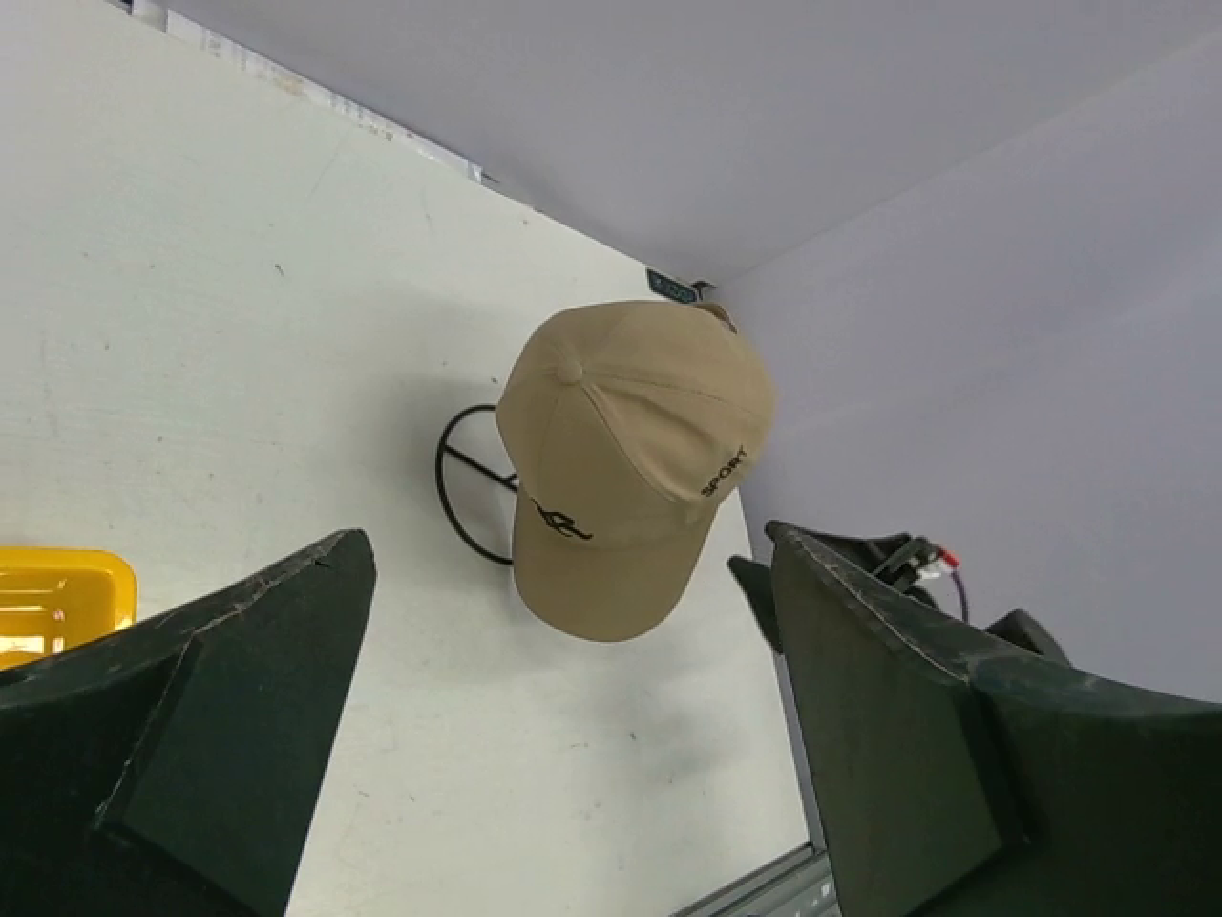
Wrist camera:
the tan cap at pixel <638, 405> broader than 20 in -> No.
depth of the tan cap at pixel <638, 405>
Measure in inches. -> 18.6 in.
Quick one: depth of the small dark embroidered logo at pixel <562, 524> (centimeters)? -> 52.1 cm.
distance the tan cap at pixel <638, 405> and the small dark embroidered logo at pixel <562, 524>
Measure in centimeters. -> 10.5 cm.
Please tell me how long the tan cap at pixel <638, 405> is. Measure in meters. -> 0.244 m.
